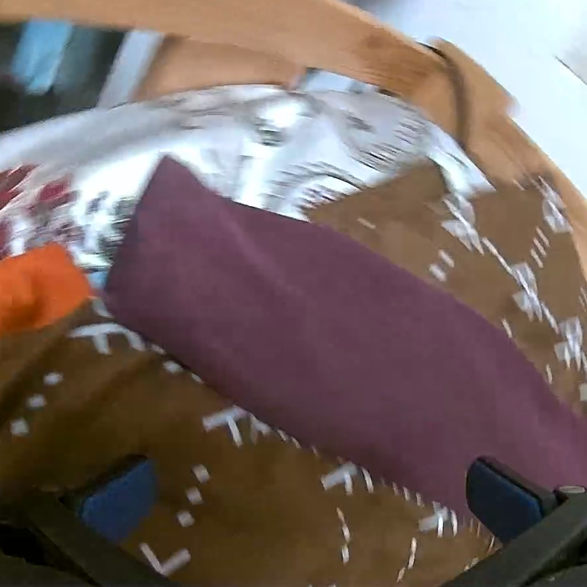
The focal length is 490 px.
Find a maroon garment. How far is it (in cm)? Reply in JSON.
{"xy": [326, 340], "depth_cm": 21.1}
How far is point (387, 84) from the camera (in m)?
0.408
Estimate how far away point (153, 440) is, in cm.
15.1
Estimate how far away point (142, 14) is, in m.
0.193
